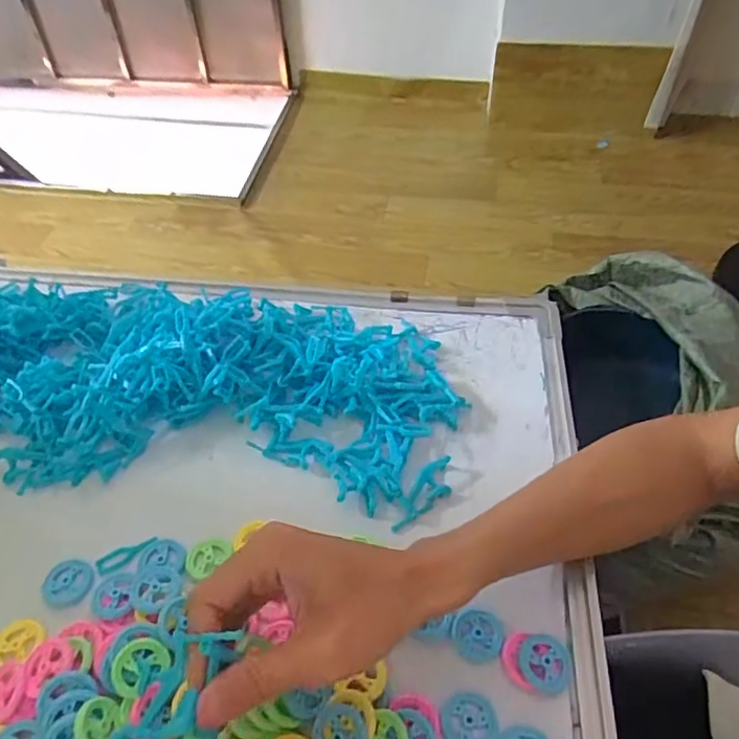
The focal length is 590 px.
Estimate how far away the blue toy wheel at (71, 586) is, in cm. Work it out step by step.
Endpoints: (42, 584), (93, 583)
Actual size ≈ 3.2 cm
Size in pixels = √((93 - 42)² + (584 - 583)²) = 51 px
Depth = focal length · actual size / size in pixels = 590 · 3.2 / 51 = 37.0 cm
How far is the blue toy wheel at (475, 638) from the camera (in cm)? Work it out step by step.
Endpoints: (478, 608), (478, 662)
Actual size ≈ 3.1 cm
Size in pixels = 662 - 608 = 54 px
Depth = focal length · actual size / size in pixels = 590 · 3.1 / 54 = 33.9 cm
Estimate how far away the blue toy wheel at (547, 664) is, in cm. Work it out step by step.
Endpoints: (544, 634), (544, 694)
Actual size ≈ 3.3 cm
Size in pixels = 694 - 634 = 60 px
Depth = focal length · actual size / size in pixels = 590 · 3.3 / 60 = 32.5 cm
